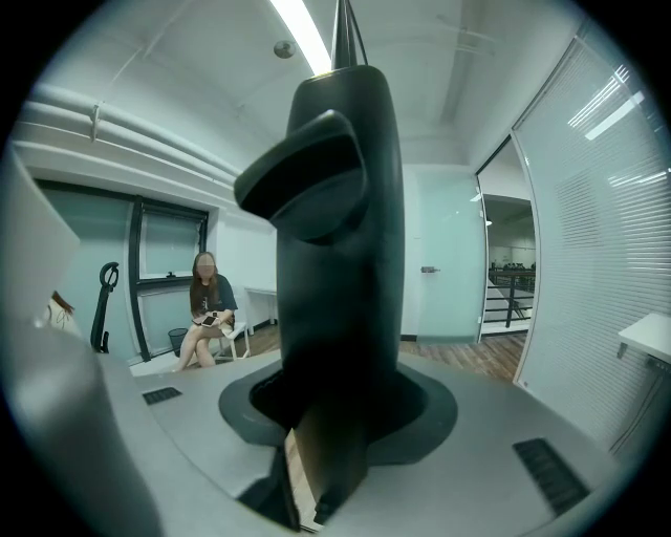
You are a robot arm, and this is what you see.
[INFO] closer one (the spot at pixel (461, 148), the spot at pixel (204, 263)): The spot at pixel (204, 263).
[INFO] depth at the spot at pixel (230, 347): 1.75 meters.
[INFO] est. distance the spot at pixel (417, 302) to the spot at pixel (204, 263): 2.50 meters.
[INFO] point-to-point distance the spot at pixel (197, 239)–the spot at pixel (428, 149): 3.63 meters.
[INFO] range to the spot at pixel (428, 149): 1.91 meters.
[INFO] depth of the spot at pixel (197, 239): 1.74 meters.
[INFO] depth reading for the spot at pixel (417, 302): 2.00 meters.
